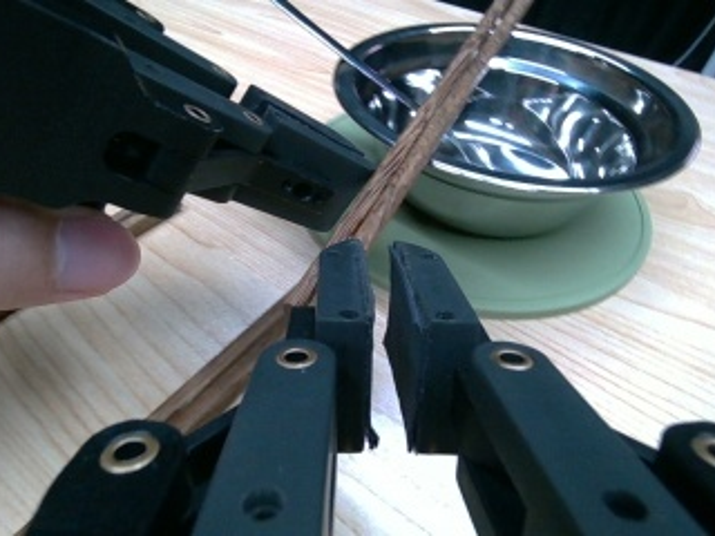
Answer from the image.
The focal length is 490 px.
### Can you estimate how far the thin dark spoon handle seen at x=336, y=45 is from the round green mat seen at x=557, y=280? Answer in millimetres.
127 millimetres

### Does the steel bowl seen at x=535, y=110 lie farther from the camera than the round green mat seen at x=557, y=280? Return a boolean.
true

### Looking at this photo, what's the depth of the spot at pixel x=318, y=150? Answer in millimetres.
125 millimetres

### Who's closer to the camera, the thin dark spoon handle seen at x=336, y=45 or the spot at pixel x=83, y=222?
the spot at pixel x=83, y=222

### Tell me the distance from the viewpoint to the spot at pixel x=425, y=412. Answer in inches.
3.1 inches

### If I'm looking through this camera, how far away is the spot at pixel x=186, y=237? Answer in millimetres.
196 millimetres

